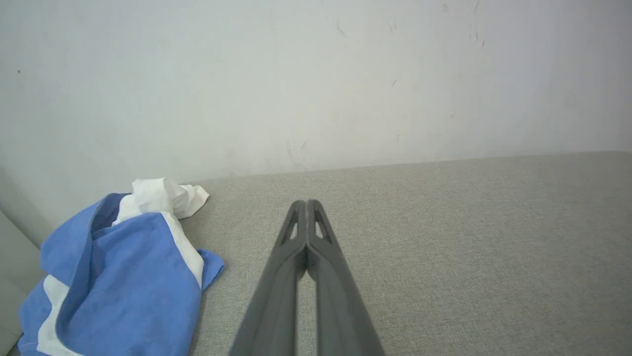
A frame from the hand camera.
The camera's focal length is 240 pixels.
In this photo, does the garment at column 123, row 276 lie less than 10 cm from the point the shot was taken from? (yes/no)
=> No
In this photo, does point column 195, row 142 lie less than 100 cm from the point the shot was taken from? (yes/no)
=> Yes
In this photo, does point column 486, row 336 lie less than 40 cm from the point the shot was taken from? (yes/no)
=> Yes
